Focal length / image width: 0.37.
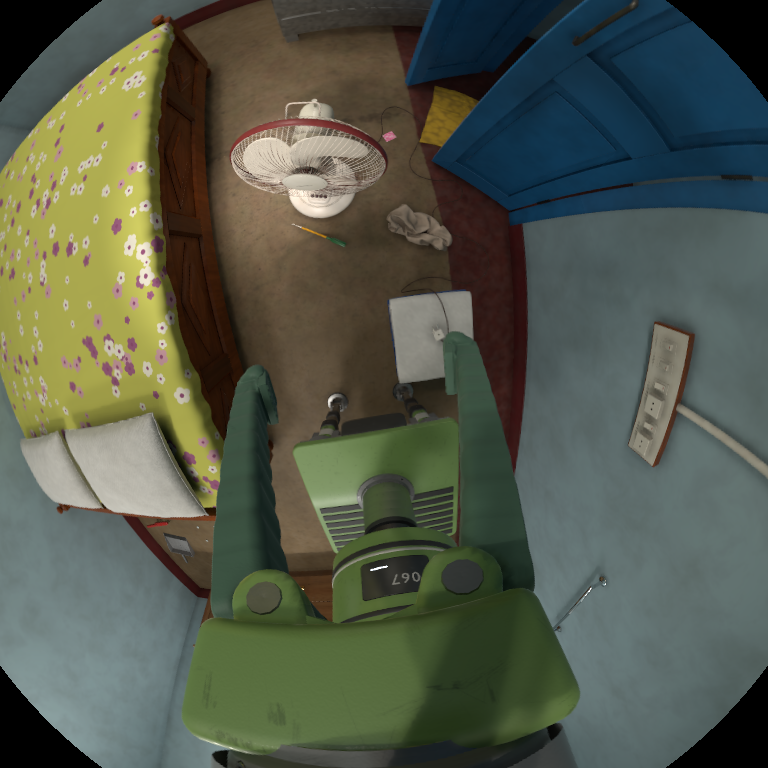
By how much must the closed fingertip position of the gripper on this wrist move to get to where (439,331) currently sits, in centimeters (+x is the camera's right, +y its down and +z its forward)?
(20.0, -15.7, 66.5)

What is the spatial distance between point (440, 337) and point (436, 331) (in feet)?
0.08

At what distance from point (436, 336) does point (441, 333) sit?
0.02 meters

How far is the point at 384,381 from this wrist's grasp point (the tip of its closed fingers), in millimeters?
1099

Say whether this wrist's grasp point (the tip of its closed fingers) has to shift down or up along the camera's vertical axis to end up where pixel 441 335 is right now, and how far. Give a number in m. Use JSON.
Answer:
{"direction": "up", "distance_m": 0.145}

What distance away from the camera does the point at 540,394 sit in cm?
115.8

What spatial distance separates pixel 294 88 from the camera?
74.5 centimetres

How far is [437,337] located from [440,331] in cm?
2.2

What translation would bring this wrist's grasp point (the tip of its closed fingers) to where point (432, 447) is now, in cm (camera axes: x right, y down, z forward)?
(17.3, 21.0, 64.1)

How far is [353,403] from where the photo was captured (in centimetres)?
135.9

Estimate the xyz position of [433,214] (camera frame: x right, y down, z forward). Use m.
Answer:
(0.210, -0.719, 1.061)

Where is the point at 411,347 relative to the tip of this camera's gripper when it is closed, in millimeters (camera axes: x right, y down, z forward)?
(113, -109, 710)

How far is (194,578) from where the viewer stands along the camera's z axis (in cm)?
192.6

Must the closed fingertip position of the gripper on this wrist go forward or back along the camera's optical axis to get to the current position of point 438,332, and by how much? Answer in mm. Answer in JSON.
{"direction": "forward", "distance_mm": 666}

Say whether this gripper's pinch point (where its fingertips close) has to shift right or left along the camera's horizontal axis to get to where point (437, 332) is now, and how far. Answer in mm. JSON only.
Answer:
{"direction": "right", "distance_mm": 193}

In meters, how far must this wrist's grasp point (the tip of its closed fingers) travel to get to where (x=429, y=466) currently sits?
0.75

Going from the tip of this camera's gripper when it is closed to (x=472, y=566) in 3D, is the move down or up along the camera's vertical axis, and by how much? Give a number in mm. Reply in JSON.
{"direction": "down", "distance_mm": 51}

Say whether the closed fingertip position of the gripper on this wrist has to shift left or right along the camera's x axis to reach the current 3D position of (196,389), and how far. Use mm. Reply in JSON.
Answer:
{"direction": "left", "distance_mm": 558}

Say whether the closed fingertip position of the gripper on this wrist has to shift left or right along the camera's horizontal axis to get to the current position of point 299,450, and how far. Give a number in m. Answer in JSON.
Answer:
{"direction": "left", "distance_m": 0.235}

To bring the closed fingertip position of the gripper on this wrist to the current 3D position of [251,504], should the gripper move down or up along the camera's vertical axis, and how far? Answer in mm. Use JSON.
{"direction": "down", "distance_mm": 53}
